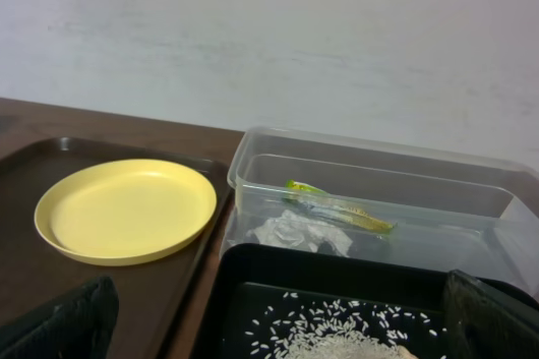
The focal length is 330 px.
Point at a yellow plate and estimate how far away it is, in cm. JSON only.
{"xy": [127, 210], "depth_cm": 37.8}
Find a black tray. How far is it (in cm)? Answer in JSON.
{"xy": [265, 271], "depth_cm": 30.4}
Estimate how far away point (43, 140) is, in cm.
46.8
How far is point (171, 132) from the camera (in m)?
0.577
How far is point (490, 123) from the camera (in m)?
0.556
